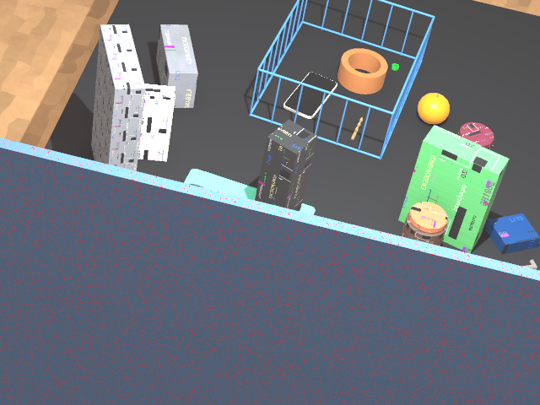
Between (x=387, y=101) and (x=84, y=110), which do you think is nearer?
(x=84, y=110)

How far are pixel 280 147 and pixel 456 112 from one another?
0.63m

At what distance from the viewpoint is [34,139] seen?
363.3 cm

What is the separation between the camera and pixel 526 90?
304.2 centimetres

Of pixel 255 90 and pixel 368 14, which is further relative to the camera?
pixel 368 14

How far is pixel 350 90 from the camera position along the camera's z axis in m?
2.94

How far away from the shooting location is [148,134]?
2625mm

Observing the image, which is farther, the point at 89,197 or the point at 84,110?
the point at 84,110

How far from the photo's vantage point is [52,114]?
12.208 feet

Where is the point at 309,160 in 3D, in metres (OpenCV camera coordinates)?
(0.077, -0.082, 2.526)

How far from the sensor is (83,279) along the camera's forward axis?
6.629ft

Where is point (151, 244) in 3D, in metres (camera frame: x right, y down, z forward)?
(-0.178, 0.063, 1.938)

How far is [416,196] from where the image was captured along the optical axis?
2.60 metres

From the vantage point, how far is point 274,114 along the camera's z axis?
9.321ft

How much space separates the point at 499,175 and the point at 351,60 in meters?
0.62

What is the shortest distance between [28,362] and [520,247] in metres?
1.04

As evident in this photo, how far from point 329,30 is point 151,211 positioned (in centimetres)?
130.7
